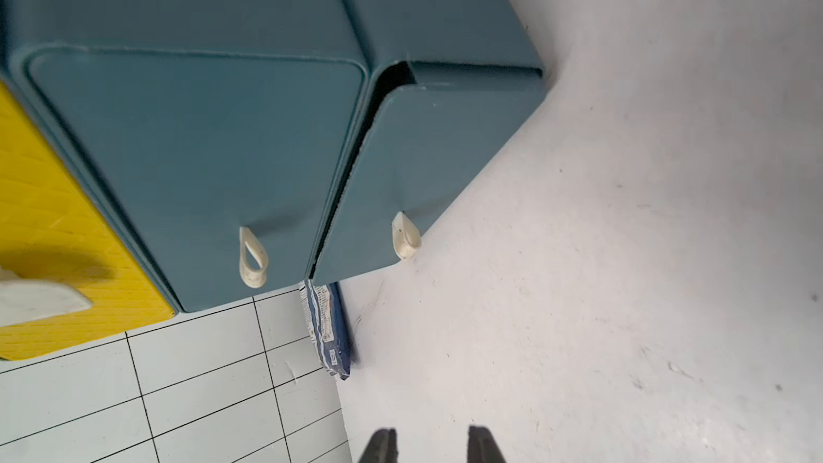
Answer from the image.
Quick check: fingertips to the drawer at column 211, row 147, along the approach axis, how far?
Looks like 41 millimetres.
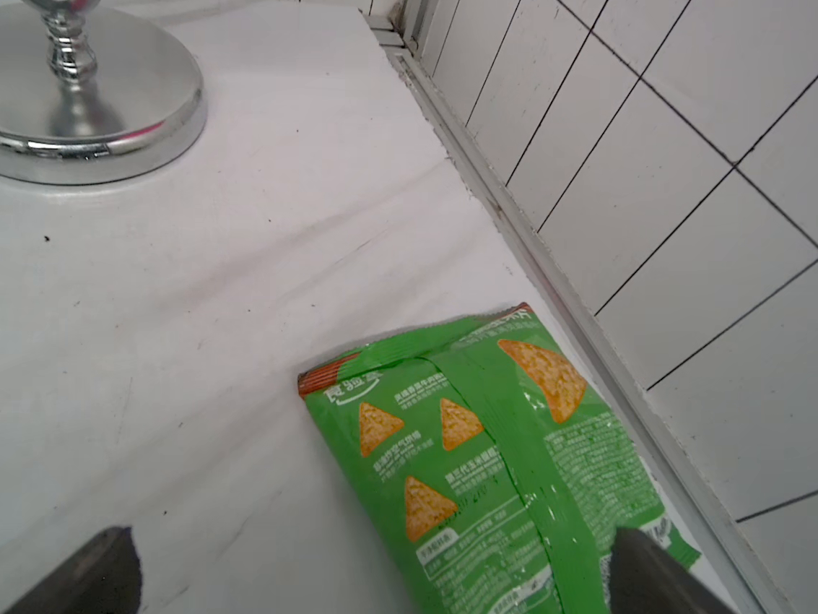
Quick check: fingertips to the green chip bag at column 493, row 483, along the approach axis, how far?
Looks like 70 millimetres.
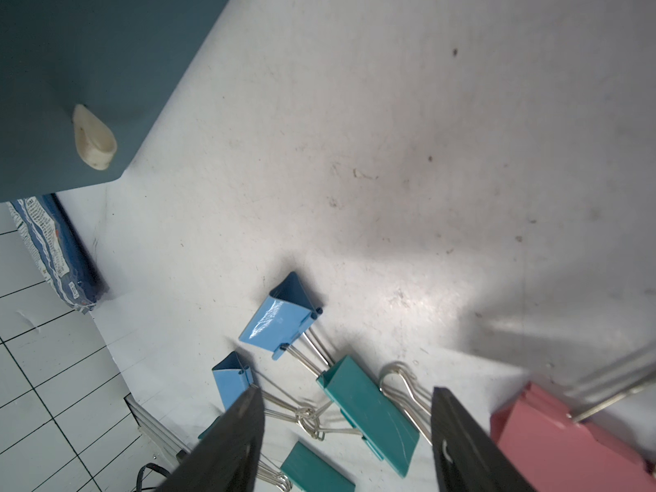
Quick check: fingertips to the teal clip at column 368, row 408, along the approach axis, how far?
Looks like 19 millimetres.
